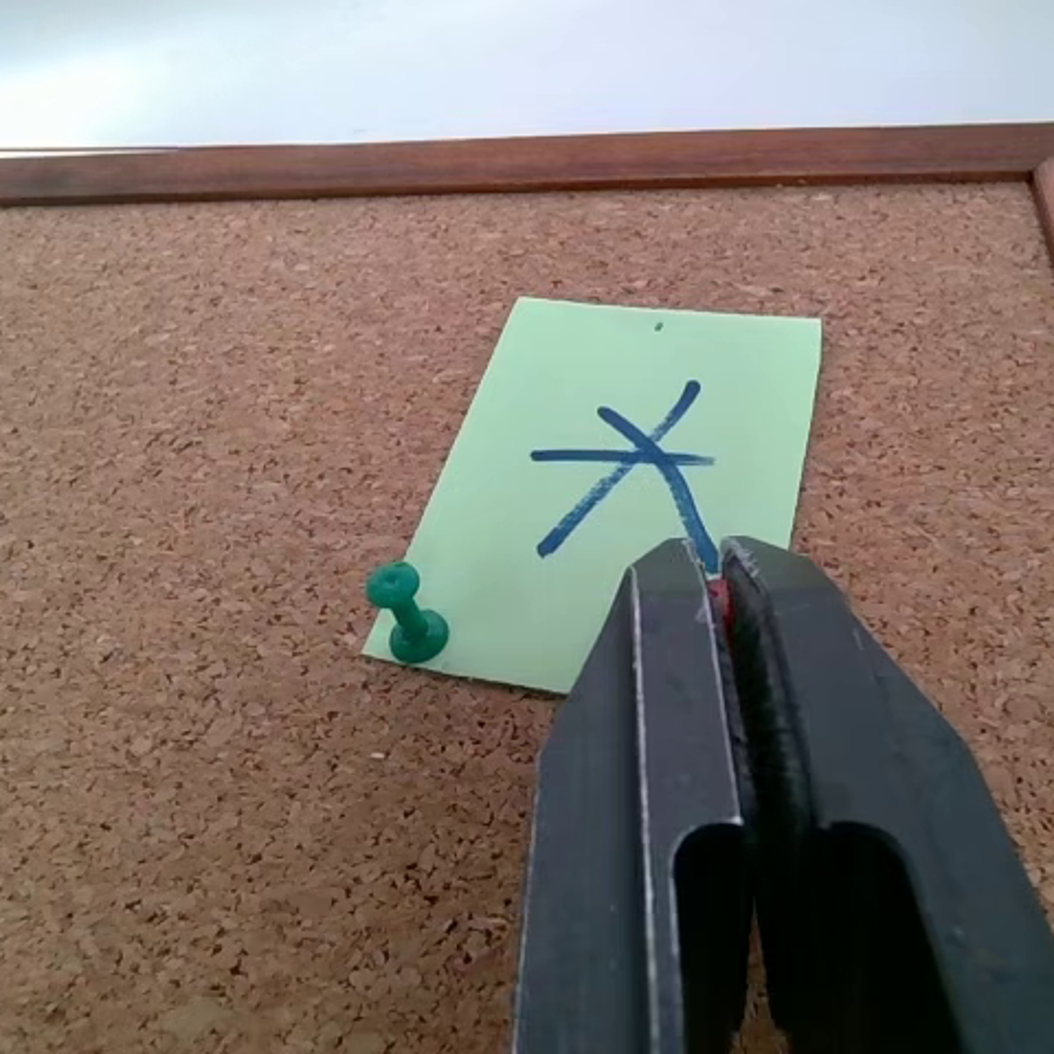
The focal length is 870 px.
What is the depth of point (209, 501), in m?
0.137
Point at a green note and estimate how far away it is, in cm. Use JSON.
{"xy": [635, 484], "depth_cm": 13.1}
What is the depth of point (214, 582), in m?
0.127
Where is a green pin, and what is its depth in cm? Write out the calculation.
Location: (409, 618)
Edges: (387, 565), (429, 660)
Apparent span = √((429 − 387)² + (660 − 565)²) = 104 px
True span ≈ 1.4 cm
Depth = focal length × true span ÷ apparent span = 870 × 1.4 ÷ 104 = 11.7 cm
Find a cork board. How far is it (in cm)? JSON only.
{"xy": [183, 440], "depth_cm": 14.7}
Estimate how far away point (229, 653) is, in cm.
11.9
